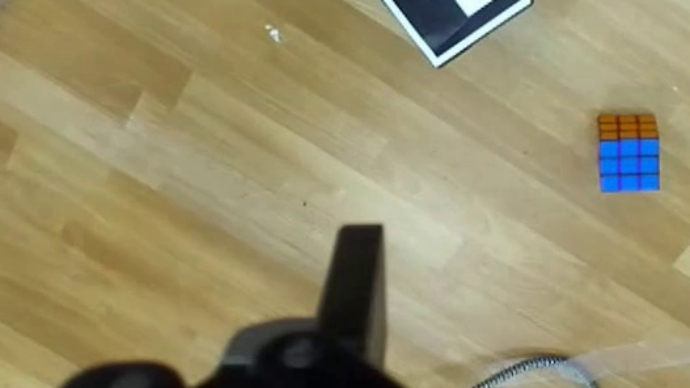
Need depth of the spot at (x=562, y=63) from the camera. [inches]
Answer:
about 19.0 inches
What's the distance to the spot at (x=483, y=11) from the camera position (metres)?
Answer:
about 0.419 metres
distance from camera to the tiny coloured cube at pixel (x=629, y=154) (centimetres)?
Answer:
about 46.6 centimetres
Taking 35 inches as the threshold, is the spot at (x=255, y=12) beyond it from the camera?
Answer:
no
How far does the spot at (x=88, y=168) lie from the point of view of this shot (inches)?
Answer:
about 22.6 inches
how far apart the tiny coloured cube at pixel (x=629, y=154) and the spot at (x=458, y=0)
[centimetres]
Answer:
about 12.3 centimetres
